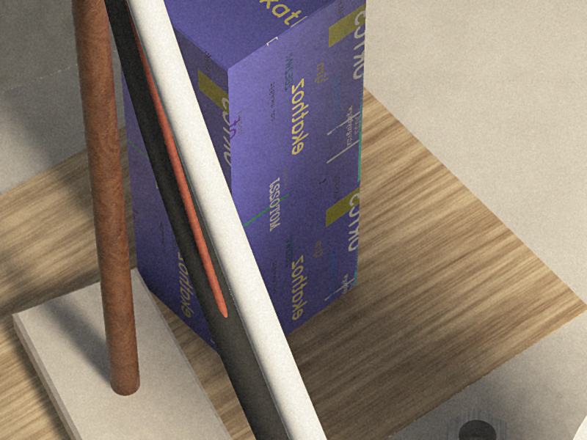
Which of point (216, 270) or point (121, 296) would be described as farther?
point (121, 296)

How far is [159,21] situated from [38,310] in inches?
12.69

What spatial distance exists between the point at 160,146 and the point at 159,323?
25.5cm

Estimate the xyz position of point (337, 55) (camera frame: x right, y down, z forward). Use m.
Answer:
(0.018, -0.067, 0.998)

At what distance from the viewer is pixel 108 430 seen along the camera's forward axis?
1071 millimetres

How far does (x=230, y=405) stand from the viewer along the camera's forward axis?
1.097 m

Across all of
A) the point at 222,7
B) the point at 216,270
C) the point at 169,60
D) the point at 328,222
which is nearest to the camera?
the point at 169,60

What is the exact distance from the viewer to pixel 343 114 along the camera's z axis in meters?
1.031

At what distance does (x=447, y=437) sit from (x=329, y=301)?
0.096 m

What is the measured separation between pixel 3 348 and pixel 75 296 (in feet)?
0.132

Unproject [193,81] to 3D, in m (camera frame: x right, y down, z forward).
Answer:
(-0.040, -0.055, 0.976)

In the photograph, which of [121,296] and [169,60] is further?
[121,296]

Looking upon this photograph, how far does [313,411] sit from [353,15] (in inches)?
8.71

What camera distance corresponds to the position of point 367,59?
1.226m

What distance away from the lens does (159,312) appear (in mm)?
1111

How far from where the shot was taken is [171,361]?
3.587 feet

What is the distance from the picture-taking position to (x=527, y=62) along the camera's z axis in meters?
1.225

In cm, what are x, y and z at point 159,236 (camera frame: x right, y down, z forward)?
(-5.9, 0.7, 109.1)

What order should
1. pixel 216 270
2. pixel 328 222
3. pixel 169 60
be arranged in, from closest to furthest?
pixel 169 60 < pixel 216 270 < pixel 328 222

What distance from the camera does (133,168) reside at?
1.071 meters

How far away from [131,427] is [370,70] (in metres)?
0.247

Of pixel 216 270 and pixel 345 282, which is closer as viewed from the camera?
pixel 216 270

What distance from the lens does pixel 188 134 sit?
82.0cm
